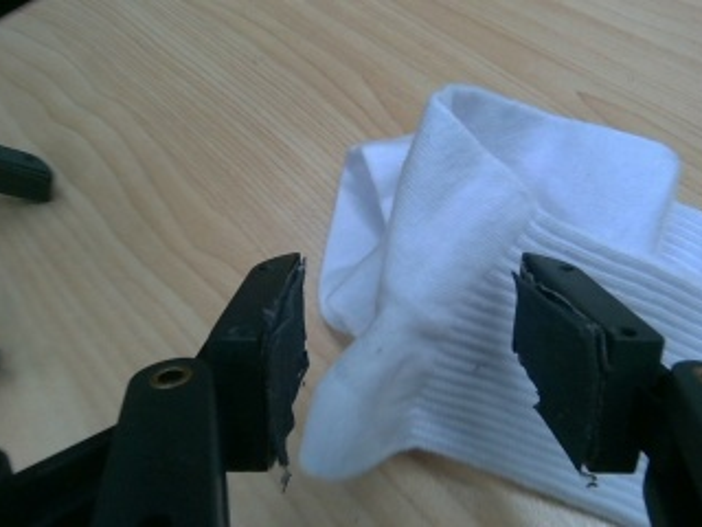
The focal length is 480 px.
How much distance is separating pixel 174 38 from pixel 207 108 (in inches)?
2.69

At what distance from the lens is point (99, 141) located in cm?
24.6

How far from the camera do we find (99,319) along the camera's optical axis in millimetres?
195

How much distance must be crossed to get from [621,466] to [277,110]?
0.209 meters

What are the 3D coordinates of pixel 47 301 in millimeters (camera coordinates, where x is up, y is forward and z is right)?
(-16, 204, -127)

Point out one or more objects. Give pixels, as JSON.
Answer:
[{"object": "sock", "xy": [499, 253]}]

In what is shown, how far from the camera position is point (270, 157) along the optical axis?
0.722 feet

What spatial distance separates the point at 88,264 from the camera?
209mm

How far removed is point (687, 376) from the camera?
63mm

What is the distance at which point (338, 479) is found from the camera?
0.150m

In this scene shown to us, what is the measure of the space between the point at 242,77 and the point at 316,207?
97 millimetres

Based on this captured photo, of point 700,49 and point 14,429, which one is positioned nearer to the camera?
point 14,429

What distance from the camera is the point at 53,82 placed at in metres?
0.277

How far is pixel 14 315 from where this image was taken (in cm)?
20.4

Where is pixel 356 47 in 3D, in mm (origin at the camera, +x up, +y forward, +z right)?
(112, 246, 3)

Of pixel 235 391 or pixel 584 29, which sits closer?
pixel 235 391

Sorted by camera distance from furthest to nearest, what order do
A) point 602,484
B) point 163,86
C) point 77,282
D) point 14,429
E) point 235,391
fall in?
point 163,86 > point 77,282 > point 14,429 > point 602,484 > point 235,391

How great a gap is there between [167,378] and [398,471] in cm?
10.2
